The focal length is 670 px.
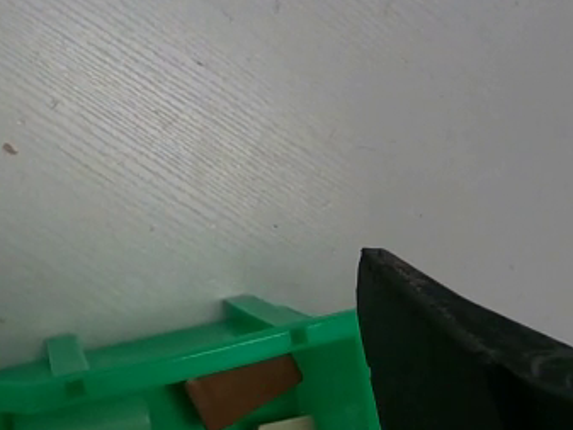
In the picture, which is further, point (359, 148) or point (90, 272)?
point (359, 148)

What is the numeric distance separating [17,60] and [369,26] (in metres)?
0.185

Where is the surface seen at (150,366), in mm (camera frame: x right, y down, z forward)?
(-51, 57, 250)

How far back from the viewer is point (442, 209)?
0.386m

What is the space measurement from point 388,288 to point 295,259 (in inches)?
8.84

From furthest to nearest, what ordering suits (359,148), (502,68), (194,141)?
(502,68)
(359,148)
(194,141)

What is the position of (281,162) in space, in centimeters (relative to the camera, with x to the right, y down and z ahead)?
(-0.3, -2.7, 34.7)

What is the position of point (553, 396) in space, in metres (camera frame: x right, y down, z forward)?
(0.027, 0.018, 0.073)

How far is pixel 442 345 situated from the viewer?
0.102 meters

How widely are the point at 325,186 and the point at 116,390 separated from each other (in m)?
0.161

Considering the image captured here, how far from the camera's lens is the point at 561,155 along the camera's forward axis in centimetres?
41.6

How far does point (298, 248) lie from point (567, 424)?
284 mm

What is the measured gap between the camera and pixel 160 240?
0.325m

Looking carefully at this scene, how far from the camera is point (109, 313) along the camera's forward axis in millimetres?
316

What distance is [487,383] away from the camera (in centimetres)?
8.7

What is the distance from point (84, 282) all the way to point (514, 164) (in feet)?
0.826

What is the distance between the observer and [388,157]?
1.219ft

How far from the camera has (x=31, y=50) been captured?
0.974 ft

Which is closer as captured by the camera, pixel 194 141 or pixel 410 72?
pixel 194 141

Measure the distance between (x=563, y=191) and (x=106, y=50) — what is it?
27.8cm

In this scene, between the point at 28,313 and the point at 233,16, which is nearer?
the point at 28,313

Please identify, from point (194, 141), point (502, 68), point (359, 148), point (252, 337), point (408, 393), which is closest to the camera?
point (408, 393)

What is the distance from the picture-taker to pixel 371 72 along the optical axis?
1.199ft
